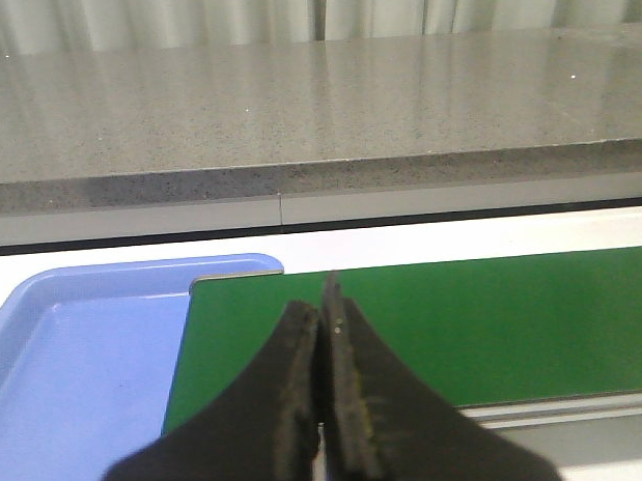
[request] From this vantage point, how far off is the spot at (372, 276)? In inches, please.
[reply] roughly 16.9 in
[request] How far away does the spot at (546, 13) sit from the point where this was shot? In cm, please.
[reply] roughly 111.5 cm
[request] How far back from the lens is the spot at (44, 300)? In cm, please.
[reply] roughly 50.1 cm
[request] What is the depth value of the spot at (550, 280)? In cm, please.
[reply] roughly 41.5 cm
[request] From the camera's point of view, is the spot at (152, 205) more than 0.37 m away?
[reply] yes
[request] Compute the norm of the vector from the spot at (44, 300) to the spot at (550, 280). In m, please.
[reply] roughly 0.460 m
